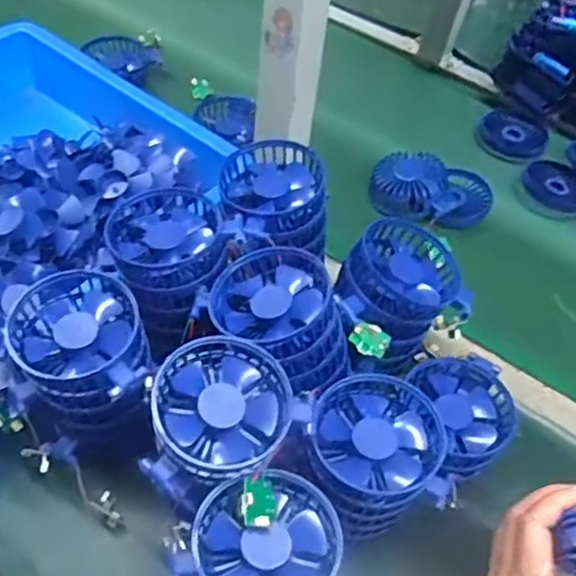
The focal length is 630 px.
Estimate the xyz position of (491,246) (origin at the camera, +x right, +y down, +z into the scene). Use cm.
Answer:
(23.8, -4.4, 77.7)

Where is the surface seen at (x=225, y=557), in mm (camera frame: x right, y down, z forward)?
(-39, 169, 373)

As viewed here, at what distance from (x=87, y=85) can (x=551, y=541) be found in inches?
26.17

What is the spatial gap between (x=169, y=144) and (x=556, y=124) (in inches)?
20.34

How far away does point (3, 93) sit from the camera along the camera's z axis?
0.73m

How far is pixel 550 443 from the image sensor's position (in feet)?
1.83

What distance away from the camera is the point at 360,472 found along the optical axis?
1.376ft

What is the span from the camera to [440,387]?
1.718 feet

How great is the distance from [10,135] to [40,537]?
0.47 m

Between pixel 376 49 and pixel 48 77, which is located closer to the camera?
pixel 48 77

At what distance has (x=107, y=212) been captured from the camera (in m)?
0.58

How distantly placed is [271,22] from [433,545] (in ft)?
1.43

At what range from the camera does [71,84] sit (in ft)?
2.46

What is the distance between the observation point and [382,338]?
1.651ft

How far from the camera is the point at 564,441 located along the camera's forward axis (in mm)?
558

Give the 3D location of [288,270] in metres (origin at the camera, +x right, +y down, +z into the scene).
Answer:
(-0.001, -0.011, 0.486)

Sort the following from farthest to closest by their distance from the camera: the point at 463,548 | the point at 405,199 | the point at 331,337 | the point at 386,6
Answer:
the point at 386,6 → the point at 405,199 → the point at 463,548 → the point at 331,337

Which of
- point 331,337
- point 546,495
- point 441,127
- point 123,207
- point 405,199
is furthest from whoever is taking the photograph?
point 441,127

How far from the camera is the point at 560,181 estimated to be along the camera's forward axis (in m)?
0.80

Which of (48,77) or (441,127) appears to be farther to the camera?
(441,127)

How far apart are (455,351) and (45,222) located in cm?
40.5

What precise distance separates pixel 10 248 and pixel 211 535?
0.33m

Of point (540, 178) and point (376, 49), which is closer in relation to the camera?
point (540, 178)
